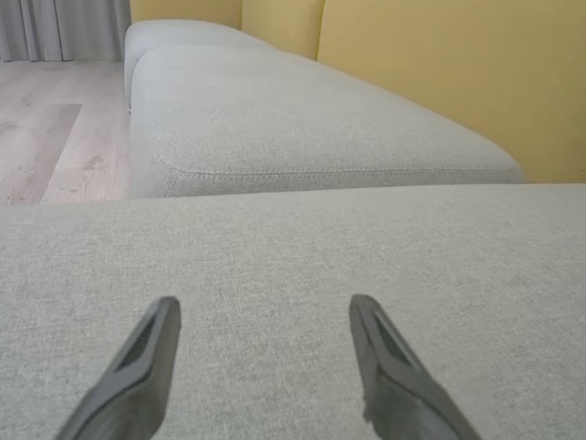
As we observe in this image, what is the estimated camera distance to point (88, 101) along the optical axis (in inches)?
84.13

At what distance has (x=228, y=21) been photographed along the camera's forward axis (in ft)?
8.467

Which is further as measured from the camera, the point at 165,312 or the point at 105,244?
the point at 105,244

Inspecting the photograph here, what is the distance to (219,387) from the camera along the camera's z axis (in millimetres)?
154

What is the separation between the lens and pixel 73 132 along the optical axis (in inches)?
66.07

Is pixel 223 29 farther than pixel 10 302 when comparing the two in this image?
Yes

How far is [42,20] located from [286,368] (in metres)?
3.679

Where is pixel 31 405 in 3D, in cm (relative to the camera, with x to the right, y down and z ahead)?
(-9.1, 6.5, 13.8)

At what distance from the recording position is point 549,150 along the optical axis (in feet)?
2.268

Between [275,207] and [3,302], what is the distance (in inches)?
7.50

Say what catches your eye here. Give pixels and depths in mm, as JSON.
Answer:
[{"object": "yellow backrest", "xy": [538, 51], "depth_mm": 713}]

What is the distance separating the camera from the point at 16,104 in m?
2.010

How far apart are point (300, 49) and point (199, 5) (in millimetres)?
1146

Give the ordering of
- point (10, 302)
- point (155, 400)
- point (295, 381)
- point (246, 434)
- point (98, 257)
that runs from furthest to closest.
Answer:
1. point (98, 257)
2. point (10, 302)
3. point (295, 381)
4. point (246, 434)
5. point (155, 400)

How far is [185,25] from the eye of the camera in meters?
2.108

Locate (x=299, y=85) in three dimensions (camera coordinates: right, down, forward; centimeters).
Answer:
(1.0, -24.7, 84.3)

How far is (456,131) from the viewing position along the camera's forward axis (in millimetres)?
722

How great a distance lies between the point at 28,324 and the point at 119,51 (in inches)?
139.93
